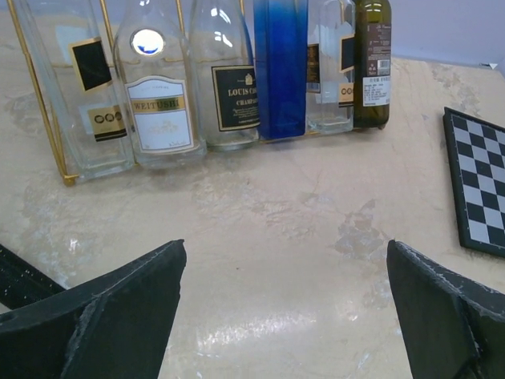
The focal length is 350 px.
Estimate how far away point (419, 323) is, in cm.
10.7
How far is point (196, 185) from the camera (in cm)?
47.5
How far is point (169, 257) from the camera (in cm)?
12.8
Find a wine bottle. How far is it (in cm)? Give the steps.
Pixel: (373, 18)
Endpoints: (355, 61), (391, 61)
Size in pixels = 391 - 355 = 36 px
Actual size ≈ 5.9 cm
Depth = focal length * actual size / size in pixels = 350 * 5.9 / 36 = 57.4 cm
